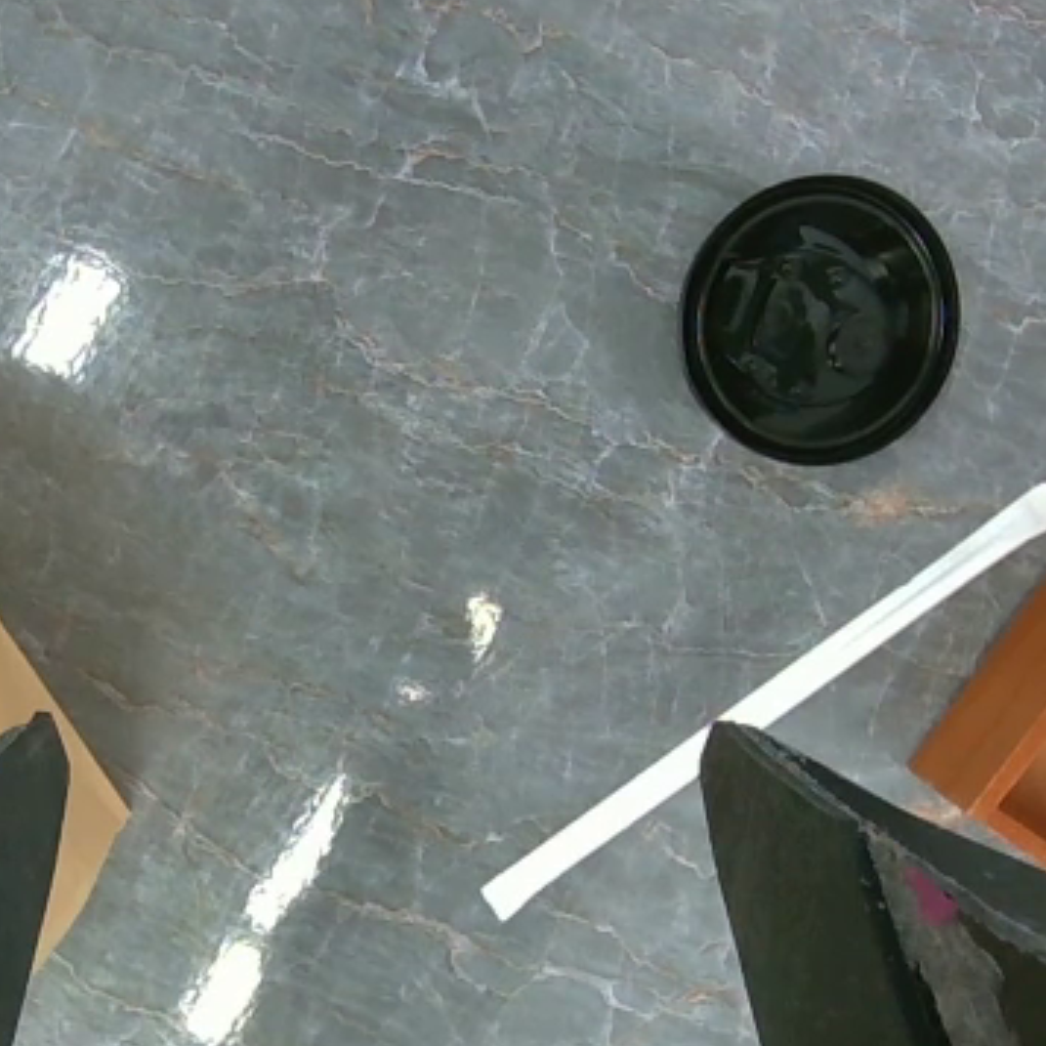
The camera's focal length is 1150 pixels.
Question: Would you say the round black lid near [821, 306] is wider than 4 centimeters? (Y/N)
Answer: Y.

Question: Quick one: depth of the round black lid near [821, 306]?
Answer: 37.7 centimeters.

